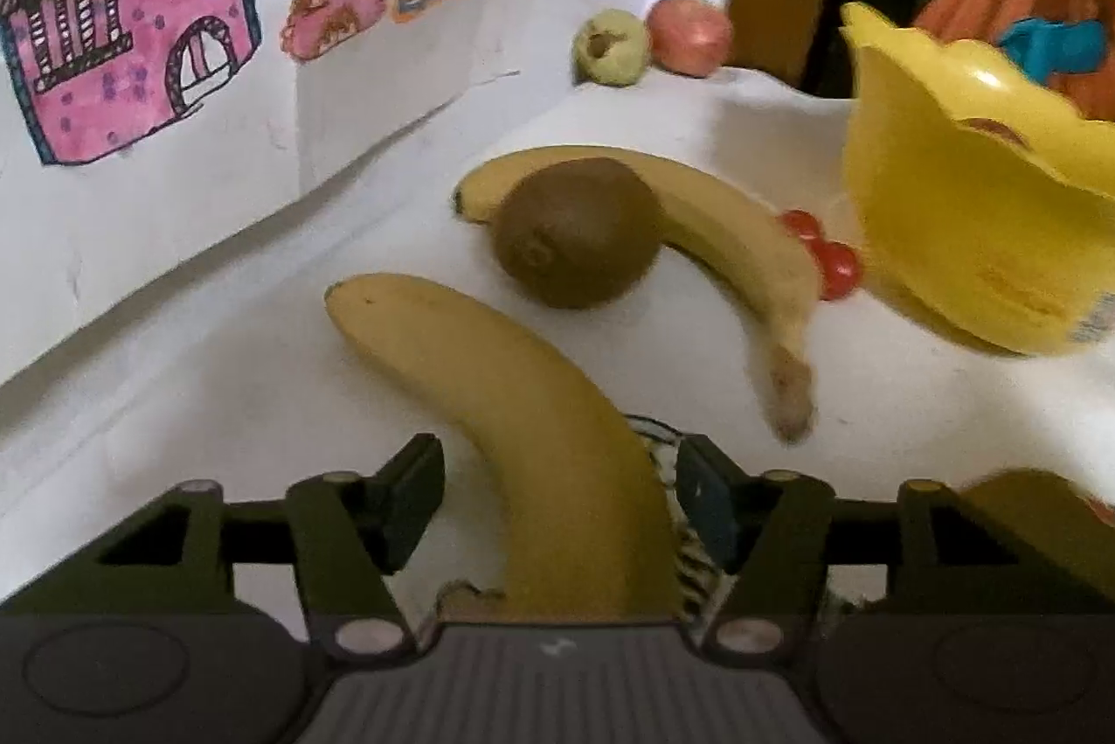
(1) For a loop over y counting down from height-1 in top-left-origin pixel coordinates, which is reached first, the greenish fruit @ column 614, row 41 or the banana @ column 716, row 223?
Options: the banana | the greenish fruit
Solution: the banana
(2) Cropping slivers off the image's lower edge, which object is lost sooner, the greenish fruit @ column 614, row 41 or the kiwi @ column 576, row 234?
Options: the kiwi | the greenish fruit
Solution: the kiwi
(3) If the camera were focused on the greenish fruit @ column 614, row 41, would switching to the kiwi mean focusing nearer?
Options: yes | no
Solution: yes
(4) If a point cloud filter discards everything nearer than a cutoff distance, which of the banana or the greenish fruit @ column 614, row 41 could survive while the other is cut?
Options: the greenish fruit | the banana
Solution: the greenish fruit
